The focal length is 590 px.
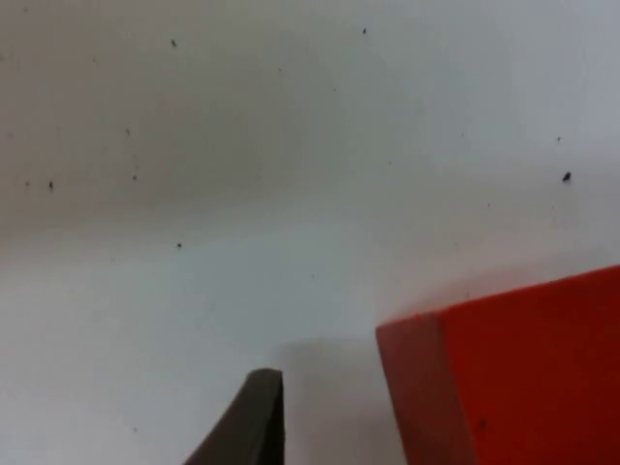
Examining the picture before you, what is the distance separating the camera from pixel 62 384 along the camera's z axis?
0.437ft

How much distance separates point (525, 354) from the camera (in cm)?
9.7

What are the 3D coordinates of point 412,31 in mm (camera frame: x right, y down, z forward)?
(28, -60, 164)

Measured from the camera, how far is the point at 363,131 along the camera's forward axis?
0.156m

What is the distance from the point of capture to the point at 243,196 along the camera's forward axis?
0.148 metres

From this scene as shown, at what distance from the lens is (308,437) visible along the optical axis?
0.137 metres

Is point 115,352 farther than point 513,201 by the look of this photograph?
No

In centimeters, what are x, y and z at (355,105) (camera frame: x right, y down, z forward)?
(1.2, -3.8, 15.7)

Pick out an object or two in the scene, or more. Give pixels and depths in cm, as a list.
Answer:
- block [513,379]: 9.6 cm

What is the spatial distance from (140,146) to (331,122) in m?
0.049

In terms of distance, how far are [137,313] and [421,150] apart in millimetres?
83

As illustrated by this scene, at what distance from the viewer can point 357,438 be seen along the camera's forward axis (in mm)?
138

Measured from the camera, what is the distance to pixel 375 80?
0.159 metres

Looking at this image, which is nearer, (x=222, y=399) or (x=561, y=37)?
(x=222, y=399)

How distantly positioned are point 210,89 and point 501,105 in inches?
3.08

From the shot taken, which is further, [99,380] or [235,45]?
[235,45]

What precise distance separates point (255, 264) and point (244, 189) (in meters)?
0.020

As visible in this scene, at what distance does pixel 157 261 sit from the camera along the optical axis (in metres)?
0.142
